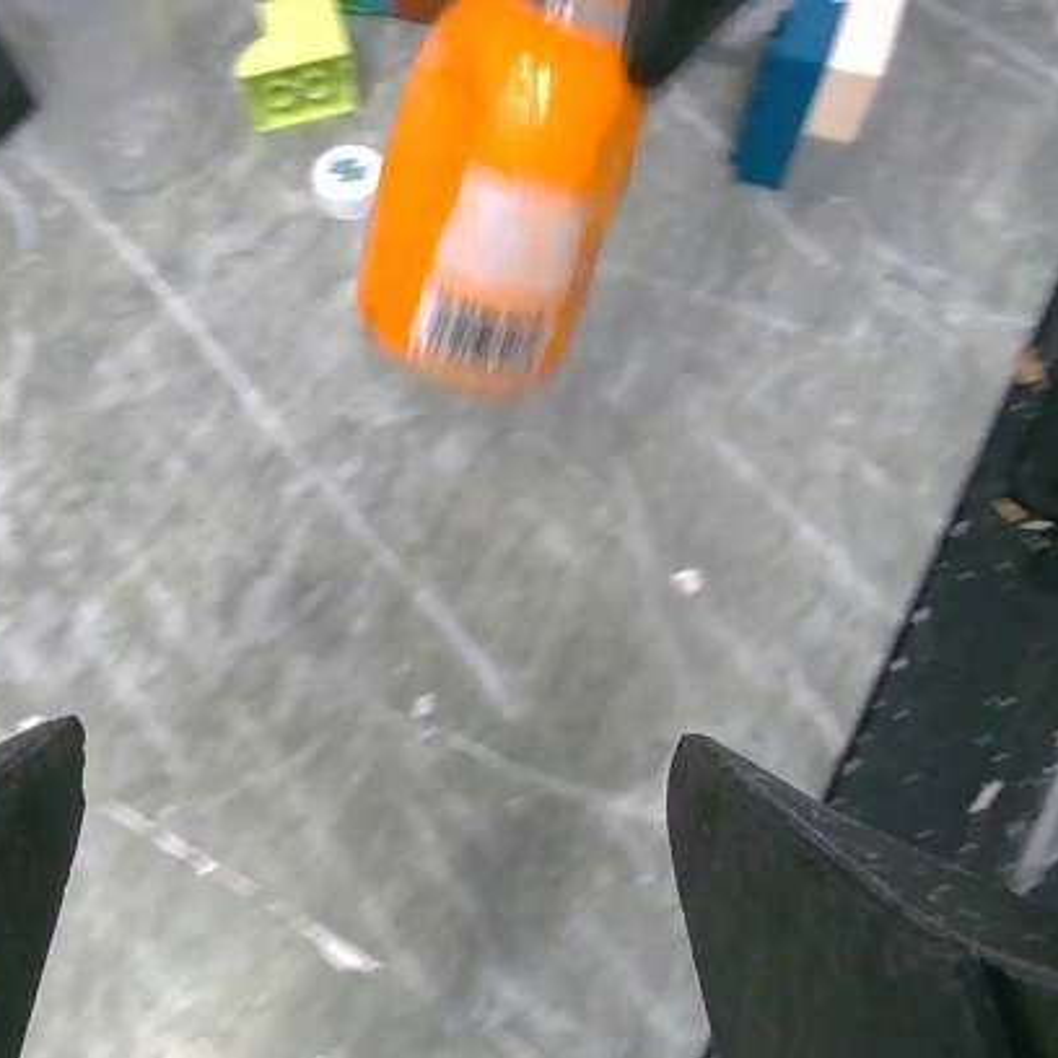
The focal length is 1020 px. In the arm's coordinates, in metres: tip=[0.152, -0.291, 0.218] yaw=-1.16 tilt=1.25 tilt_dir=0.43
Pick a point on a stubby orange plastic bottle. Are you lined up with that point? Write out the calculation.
Stubby orange plastic bottle: at (519, 115)
Going straight down, the gripper lands at: (432, 902)
Gap right in the image ≈ 0.026 m
Gap up in the image ≈ 0.155 m
Image right, in the arm's axes = (cos(yaw), sin(yaw)) = (cos(-1.16), sin(-1.16)) = (0.399, -0.917)
Image up, in the arm's axes = (-sin(yaw), cos(yaw)) = (0.917, 0.399)
Move = gap right * image right + gap up * image up = 0.026 * (0.399, -0.917) + 0.155 * (0.917, 0.399) = (0.153, 0.038) m
New position = tip + move = (0.152, -0.291) + (0.153, 0.038) = (0.305, -0.253) m
Distance to move = sqrt(0.153^2 + 0.038^2) = 0.158 m
Lined up (within 0.02 m)? 0.158 >= 0.02, so no
